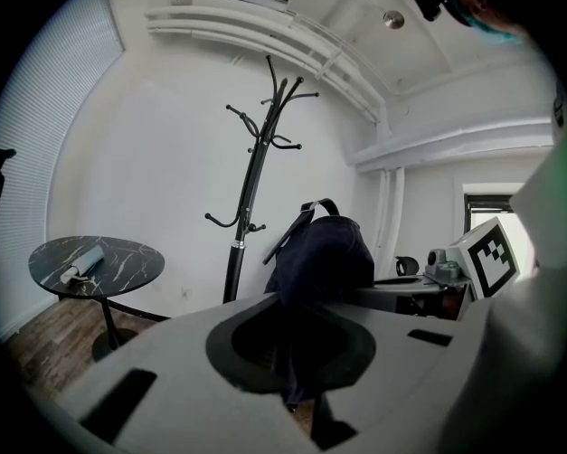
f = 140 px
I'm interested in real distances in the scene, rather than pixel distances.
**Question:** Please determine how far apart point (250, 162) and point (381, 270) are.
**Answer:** Around 144.8 centimeters, point to point.

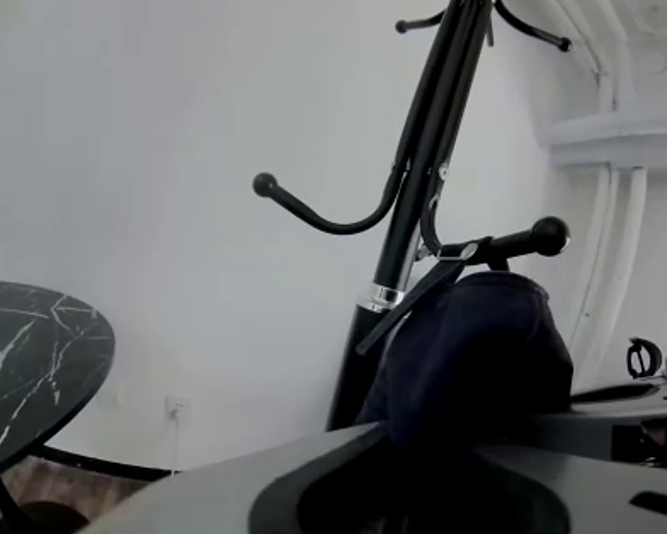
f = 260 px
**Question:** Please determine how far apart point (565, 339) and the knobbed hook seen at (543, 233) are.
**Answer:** Around 142.5 centimeters, point to point.

